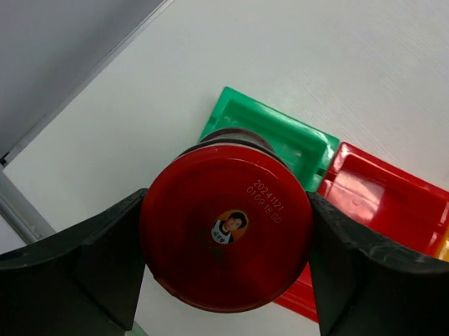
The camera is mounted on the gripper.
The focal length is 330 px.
**Question:** Does the red-lidded jar at column 225, row 219 surpass 1.7 in in width? Write 1 for yes and 0 for no.
**Answer:** 1

**Question:** Tell me the distance from the viewpoint to the red-lidded jar at column 225, row 219. Answer in inches.
**Answer:** 4.4 in

